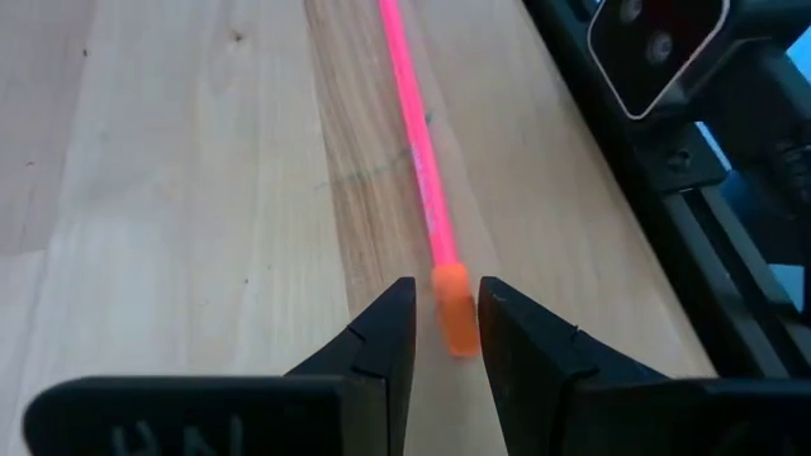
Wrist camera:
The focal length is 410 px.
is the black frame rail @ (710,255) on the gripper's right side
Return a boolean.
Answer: True
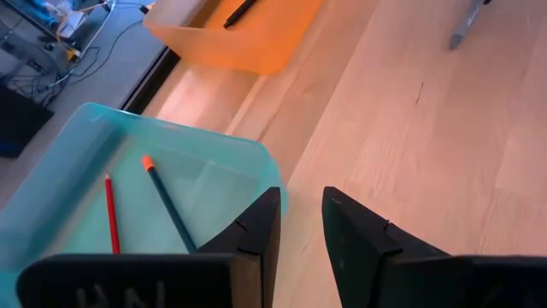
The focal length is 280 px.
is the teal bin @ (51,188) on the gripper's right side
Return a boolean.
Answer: False
